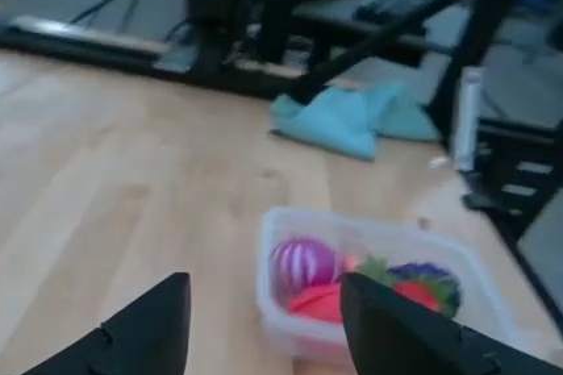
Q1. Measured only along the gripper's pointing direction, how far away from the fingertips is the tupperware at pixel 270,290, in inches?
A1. 5.7

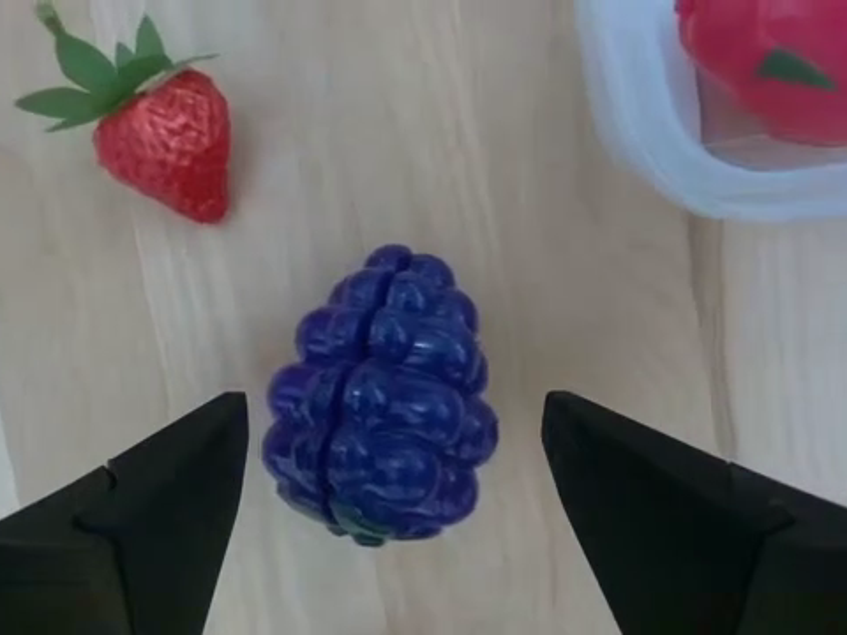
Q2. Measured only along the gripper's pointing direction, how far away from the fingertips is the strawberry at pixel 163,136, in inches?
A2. 1.2

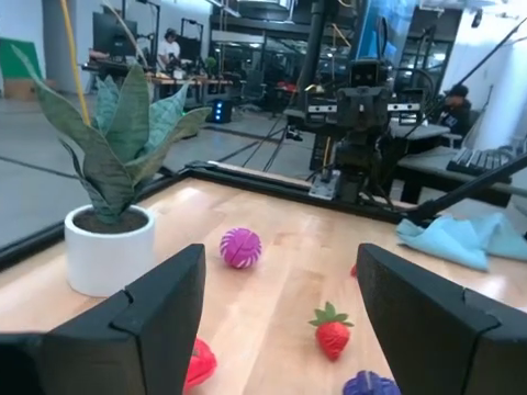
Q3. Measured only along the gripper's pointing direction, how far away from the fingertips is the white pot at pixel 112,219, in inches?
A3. 10.3

